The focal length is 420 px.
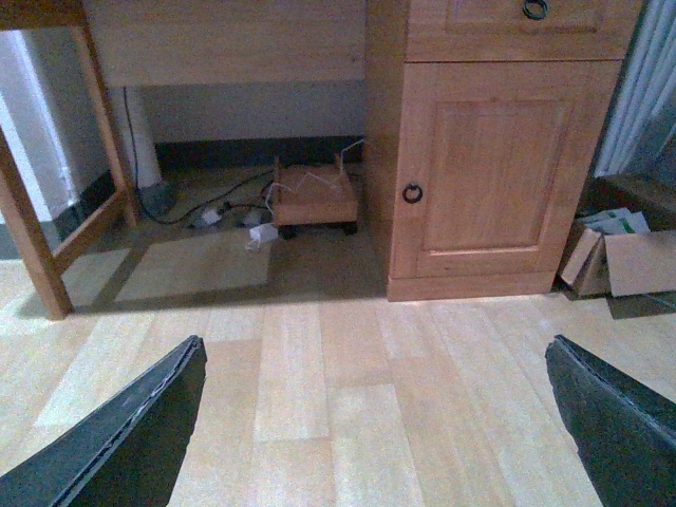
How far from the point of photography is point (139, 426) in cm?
7.3

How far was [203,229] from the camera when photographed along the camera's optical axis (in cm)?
133.5

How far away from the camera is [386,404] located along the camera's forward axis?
75.6 centimetres

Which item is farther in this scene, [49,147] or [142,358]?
[49,147]

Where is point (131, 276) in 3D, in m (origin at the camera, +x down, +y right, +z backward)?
(0.047, -0.554, -1.122)

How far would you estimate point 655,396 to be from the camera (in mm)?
77

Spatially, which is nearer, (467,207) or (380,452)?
(380,452)

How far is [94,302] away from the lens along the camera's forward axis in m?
1.025

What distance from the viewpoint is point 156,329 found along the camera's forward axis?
0.939 meters

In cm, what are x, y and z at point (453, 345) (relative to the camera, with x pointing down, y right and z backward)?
(18.3, 24.2, -88.1)

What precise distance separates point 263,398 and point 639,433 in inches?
29.73

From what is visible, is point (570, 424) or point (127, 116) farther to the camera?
point (127, 116)

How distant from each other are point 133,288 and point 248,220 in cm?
43.6

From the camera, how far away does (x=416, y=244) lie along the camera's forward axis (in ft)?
3.092

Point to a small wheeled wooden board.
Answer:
[315,196]

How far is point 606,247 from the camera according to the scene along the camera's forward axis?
2.892 feet

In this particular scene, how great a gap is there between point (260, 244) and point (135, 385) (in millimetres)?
1185

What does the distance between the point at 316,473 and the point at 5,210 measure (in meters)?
0.772
